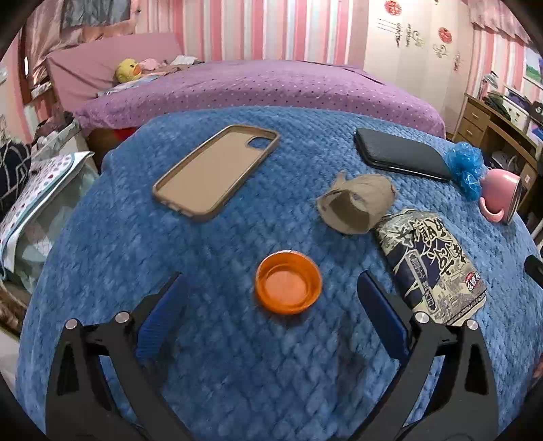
Looking at this photo, what's the depth of pixel (100, 152)?
Answer:
0.908 m.
Looking at this photo, what's the depth of pixel (126, 209)?
Answer:
0.159 m.
Looking at this photo, what's the depth of pixel (369, 263)?
Answer:
0.139 m.
Looking at this photo, what's the depth of pixel (256, 76)?
Answer:
0.804 m.
Looking at this photo, what's the depth of pixel (242, 251)?
Answer:
0.141 m.
Looking at this photo, what's the depth of pixel (164, 174)?
Answer:
0.195 m.
Estimate depth: pixel (151, 111).
Answer:
0.775 m.
